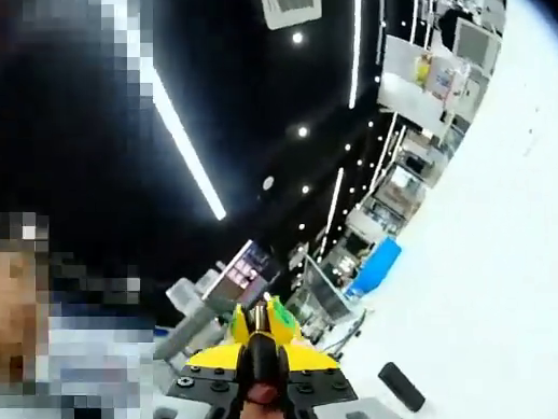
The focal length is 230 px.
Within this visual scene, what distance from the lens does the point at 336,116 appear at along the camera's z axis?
4237 mm

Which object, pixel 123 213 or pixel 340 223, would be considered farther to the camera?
pixel 340 223

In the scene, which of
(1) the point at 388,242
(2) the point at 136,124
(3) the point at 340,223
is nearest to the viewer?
(1) the point at 388,242

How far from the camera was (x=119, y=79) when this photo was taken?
140.7cm

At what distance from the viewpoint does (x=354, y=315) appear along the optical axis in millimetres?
716

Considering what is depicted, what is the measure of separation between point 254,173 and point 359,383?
3.435m

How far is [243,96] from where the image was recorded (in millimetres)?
2607

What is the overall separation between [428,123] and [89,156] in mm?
5905

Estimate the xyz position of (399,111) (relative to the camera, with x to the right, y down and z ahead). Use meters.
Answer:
(2.900, -2.449, 4.600)

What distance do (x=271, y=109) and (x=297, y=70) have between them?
747 millimetres

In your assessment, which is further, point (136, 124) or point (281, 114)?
point (281, 114)

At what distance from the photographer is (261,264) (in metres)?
1.737

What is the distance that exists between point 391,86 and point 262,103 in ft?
11.243

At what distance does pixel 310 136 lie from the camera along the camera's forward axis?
4.028 meters

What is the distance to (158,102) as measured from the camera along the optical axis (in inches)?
60.86

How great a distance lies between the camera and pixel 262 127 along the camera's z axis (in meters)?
3.142

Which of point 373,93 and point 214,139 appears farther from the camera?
point 373,93

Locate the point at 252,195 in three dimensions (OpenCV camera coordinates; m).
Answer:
(-0.443, -0.238, 3.813)

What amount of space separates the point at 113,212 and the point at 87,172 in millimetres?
615

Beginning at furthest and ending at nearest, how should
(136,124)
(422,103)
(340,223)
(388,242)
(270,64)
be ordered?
(340,223) > (422,103) > (270,64) > (136,124) > (388,242)

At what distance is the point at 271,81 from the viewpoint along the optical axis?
9.036 feet

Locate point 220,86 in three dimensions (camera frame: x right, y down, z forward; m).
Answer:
(-0.651, -1.445, 2.303)

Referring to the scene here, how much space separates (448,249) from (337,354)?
0.442 meters
